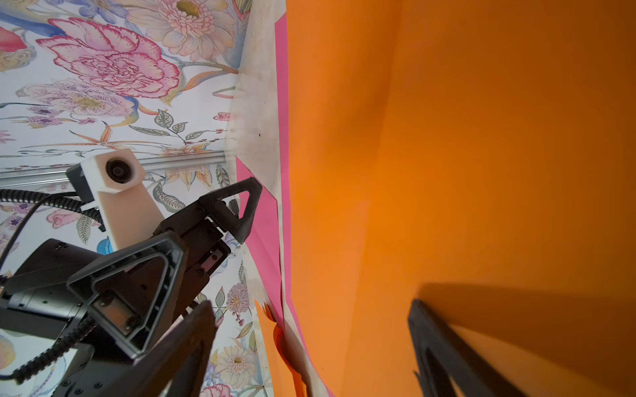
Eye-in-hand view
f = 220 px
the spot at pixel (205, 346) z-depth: 9 centimeters
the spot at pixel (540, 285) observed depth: 6 centimeters
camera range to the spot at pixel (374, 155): 10 centimeters
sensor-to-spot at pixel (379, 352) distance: 12 centimeters
